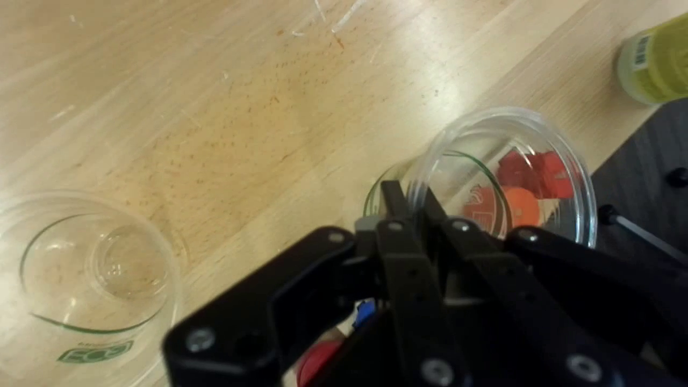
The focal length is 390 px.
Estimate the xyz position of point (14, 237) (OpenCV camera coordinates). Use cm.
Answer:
(-22.4, 2.9, 26.8)

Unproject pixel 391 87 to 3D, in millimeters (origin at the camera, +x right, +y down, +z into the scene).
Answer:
(39, -90, 330)

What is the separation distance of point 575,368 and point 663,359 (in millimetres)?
38

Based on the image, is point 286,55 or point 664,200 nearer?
point 286,55

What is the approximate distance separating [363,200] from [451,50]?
15.4 cm

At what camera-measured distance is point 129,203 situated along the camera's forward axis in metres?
0.285

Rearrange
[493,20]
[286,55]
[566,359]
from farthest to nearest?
[493,20] > [286,55] > [566,359]

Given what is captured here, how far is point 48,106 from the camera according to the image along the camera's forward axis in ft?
0.916

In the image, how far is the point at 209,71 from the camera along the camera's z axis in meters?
0.302

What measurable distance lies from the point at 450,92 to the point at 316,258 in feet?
0.900

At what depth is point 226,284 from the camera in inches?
11.59

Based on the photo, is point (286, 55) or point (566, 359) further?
point (286, 55)

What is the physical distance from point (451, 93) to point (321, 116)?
0.116 meters

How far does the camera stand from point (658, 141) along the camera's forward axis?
1832 mm

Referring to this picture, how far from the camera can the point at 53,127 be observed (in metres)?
0.279

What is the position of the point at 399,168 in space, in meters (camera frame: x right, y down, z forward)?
(0.046, -0.022, 0.327)

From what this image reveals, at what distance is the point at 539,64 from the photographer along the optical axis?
36.2 cm

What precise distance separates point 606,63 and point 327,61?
0.896 ft

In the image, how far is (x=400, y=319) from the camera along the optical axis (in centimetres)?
7.8

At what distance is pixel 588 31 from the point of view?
0.376 meters

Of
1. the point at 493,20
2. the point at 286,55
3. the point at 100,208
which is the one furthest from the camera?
the point at 493,20

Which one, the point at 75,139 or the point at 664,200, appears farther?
the point at 664,200
